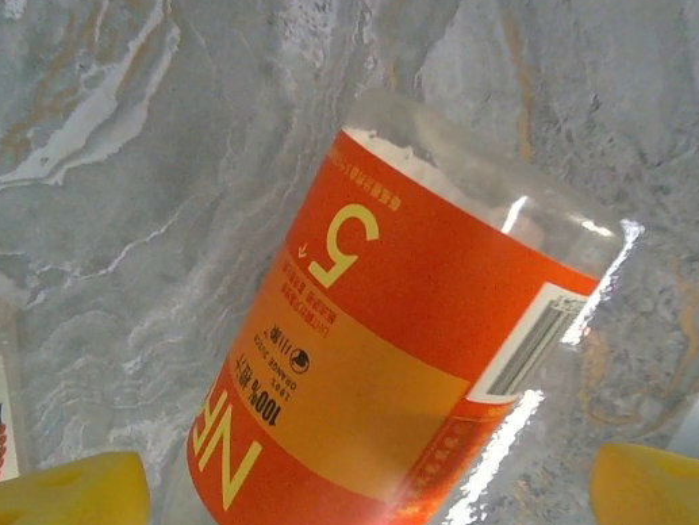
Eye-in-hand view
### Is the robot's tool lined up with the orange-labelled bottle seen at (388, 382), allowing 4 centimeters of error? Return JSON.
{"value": true}

